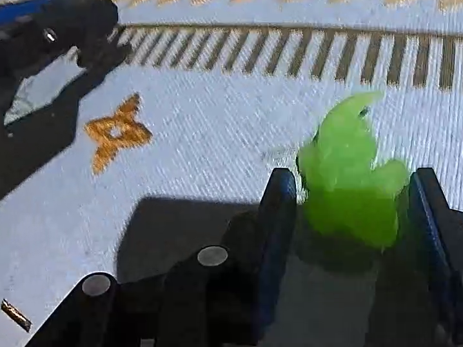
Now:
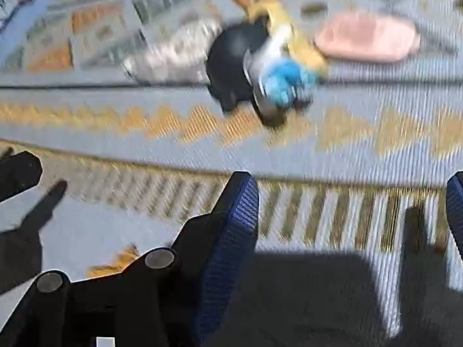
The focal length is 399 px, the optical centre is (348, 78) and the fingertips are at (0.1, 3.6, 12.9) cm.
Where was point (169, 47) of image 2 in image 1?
out of view
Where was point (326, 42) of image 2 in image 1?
out of view
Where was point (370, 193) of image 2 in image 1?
[377, 36]
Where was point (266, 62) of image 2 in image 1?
out of view
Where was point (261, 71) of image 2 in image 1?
out of view
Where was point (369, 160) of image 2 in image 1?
[377, 11]
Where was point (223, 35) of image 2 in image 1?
out of view
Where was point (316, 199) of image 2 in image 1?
[324, 41]
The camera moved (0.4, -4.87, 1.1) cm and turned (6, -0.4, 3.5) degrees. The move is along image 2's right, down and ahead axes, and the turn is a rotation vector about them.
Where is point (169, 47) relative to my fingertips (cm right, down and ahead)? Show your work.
Same point in image 1: out of view, so can't triangulate
Depth by eye: about 23.9 cm
Right of the camera: about -11.6 cm
Down from the camera: about -2.0 cm
Offset = (right, down, depth) - fingertips = (-11.6, -2.0, 23.9) - (0.1, 3.6, 12.9) = (-11.7, -5.6, 11.0) cm
Would closing now pinch that exact spot? no
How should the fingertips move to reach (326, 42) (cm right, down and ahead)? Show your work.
Same point in image 1: out of view, so can't triangulate
Depth by eye: about 21.7 cm
Right of the camera = (x - centre x) * depth / focal length = (326 - 348) * 21.7 / 399 = -1.2 cm
Down from the camera = (y - centre y) * depth / focal length = (42 - 78) * 21.7 / 399 = -2.0 cm
Offset = (right, down, depth) - fingertips = (-1.2, -2.0, 21.7) - (0.1, 3.6, 12.9) = (-1.3, -5.6, 8.8) cm
Would closing now pinch that exact spot? no
